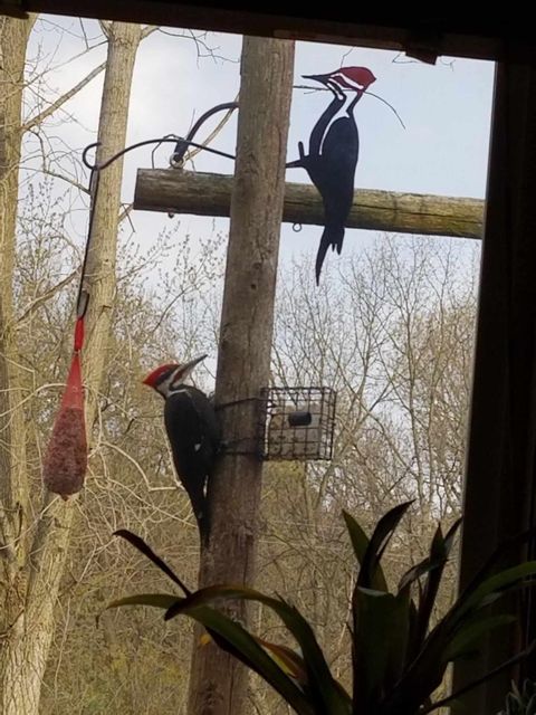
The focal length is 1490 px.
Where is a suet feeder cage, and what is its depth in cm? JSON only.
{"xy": [298, 423], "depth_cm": 267.8}
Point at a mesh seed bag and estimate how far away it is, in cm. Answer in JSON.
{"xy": [67, 435], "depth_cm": 270.7}
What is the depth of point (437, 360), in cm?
275.9
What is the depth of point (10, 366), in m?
2.75
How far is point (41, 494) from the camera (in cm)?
273.1
